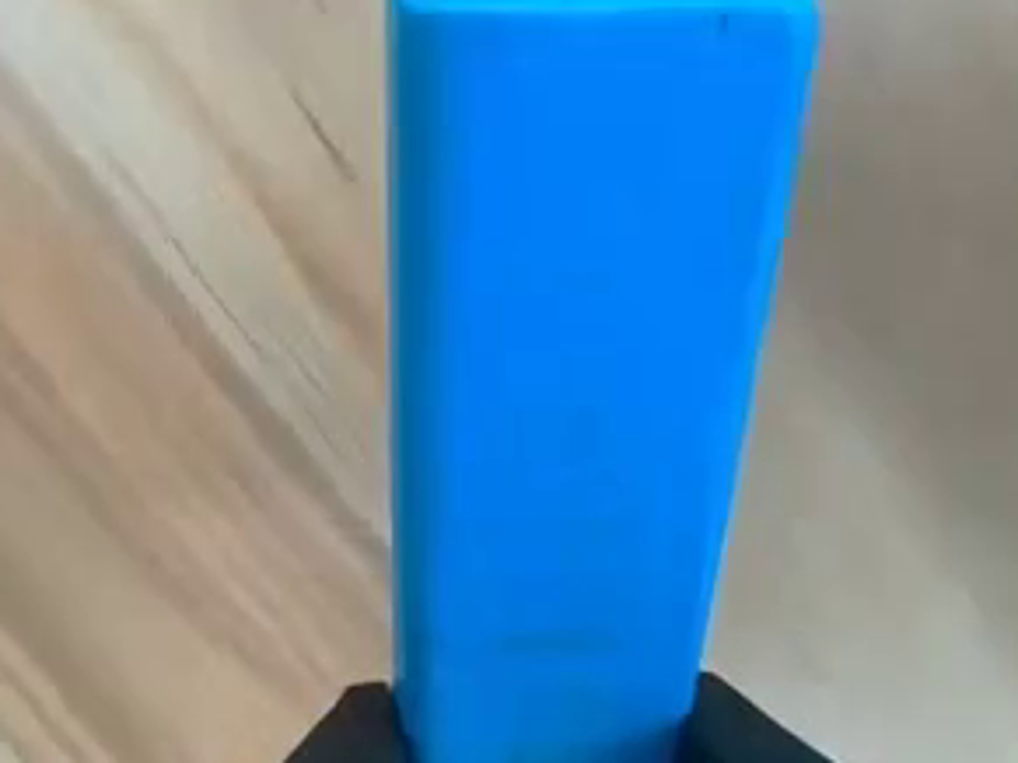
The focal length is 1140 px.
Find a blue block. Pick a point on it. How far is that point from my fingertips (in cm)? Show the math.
Where the fingertips would meet: pixel (523, 731), depth ≈ 10.9 cm
Blue block: pixel (596, 75), depth ≈ 6.7 cm
Ahead = object depth - fingertip depth = 6.7 - 10.9 = -4.2 cm
Right of the fingertips ≈ 0.0 cm
Down from the fingertips ≈ -4.6 cm
Distance = √(ahead² + right² + down²) = √((-4.2)² + 0.0² + (-4.6)²) = 6.2 cm
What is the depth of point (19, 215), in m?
0.134
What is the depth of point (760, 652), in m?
0.162
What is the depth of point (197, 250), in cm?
13.6
